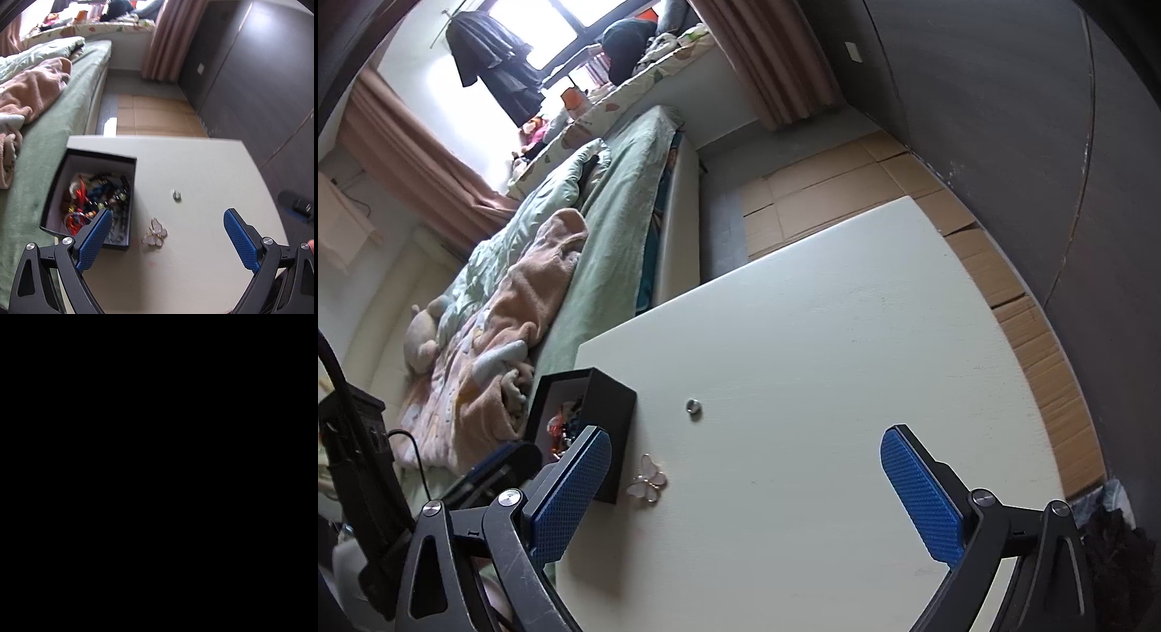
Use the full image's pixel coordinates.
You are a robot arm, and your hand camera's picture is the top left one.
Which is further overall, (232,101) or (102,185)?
(232,101)

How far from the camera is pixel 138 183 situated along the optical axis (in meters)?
0.238

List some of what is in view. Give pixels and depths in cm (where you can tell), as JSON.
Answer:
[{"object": "pink blanket", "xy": [3, 115]}, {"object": "bed", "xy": [51, 125], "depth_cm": 27.5}, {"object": "white table", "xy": [201, 169], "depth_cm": 28.6}, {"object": "dark wardrobe wall", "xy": [274, 79], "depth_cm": 49.8}, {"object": "small silver ring", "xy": [176, 194]}, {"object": "pale butterfly clip", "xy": [154, 233], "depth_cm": 18.9}]

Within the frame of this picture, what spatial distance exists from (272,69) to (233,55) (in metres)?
0.355

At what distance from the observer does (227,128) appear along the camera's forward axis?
35.31 inches

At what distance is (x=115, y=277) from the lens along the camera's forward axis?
13.9 cm

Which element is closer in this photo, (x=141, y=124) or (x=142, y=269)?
(x=142, y=269)

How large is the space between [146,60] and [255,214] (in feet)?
5.156

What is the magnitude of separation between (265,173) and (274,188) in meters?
0.096

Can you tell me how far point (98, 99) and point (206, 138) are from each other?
2.645 feet

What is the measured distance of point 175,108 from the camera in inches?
49.51

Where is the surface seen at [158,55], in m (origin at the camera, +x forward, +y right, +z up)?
(1.241, -0.005, 1.016)

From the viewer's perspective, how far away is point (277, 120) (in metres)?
0.527

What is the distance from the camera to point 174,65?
139.7cm

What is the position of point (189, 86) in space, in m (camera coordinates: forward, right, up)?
(1.358, 0.321, 0.725)

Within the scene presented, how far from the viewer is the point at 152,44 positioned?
112.9 cm

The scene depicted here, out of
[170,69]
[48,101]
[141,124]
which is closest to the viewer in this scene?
[48,101]

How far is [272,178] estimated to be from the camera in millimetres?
559
